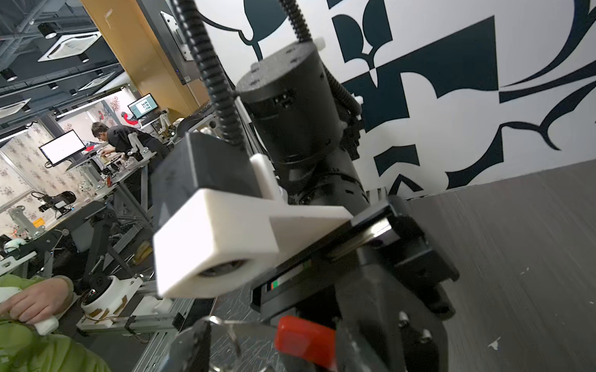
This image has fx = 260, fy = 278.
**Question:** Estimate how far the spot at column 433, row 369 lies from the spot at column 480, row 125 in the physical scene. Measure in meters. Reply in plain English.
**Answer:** 0.624 meters or so.

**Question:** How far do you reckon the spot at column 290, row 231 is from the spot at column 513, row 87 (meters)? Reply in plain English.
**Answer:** About 0.653 meters.

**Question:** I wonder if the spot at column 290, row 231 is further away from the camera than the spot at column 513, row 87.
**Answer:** Nope.

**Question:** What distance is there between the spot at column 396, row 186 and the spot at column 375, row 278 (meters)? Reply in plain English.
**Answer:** That's roughly 0.650 meters.

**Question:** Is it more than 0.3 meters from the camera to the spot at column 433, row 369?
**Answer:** Nope.

